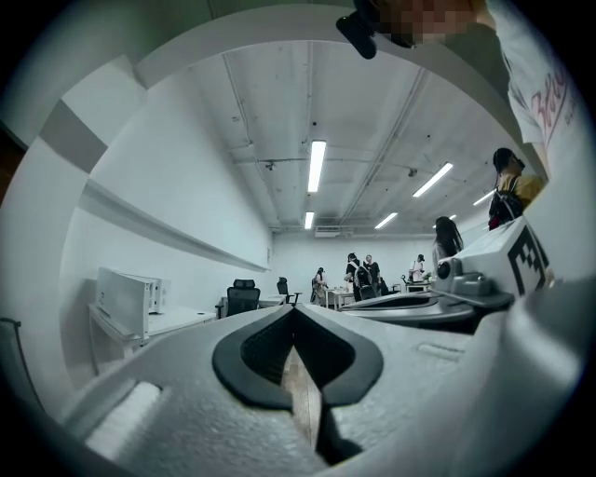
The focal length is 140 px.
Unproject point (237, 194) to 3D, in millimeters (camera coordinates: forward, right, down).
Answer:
(2514, -1097, -810)

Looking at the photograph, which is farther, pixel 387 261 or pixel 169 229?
pixel 387 261

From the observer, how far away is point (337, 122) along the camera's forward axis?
1902 mm

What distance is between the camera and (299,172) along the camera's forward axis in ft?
9.676

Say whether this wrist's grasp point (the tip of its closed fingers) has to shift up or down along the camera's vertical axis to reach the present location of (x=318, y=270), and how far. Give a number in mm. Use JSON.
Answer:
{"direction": "down", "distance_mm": 1201}

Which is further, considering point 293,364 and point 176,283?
point 293,364

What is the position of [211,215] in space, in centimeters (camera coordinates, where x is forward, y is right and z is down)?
(171.7, -112.2, -28.1)

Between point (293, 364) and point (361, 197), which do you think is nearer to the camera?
point (293, 364)

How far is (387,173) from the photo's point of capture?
305.0 centimetres

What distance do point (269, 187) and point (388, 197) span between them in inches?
147.41

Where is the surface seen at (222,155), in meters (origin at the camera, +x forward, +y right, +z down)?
(1.859, -1.137, -1.268)

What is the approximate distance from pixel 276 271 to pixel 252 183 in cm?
323.6

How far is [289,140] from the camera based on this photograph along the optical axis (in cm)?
215.3

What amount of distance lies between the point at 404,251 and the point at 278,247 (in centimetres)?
525.3

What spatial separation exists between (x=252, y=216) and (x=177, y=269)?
227.9 cm

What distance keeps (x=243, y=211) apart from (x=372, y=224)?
4584 millimetres

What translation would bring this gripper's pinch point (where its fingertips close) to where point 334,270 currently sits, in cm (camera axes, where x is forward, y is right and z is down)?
(490.9, 145.3, 121.4)

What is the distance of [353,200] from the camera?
396.2cm

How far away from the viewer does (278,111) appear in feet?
5.464

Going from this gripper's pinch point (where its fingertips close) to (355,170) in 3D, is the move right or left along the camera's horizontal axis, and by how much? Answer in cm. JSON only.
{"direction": "right", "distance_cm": 139.2}

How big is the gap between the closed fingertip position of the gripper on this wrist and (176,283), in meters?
1.763

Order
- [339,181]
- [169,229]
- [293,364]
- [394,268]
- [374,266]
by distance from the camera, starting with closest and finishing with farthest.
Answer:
[169,229]
[293,364]
[339,181]
[374,266]
[394,268]

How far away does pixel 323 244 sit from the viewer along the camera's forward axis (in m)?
5.285

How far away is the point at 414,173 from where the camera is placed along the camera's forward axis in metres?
2.115

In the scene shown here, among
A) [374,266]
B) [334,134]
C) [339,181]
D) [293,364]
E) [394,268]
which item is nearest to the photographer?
[293,364]

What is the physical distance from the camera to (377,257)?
5055 mm

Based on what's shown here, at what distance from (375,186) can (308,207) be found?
2.093 m
